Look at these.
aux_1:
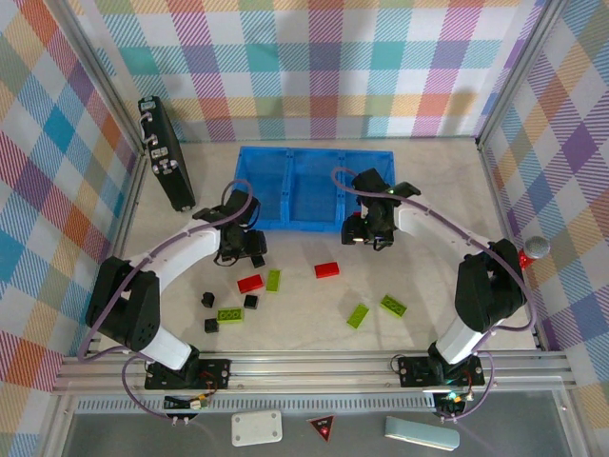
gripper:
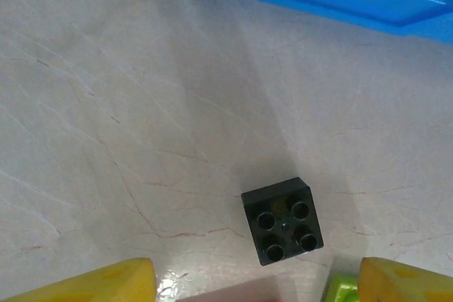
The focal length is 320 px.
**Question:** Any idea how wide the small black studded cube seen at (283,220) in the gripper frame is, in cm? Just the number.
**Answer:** 3.2

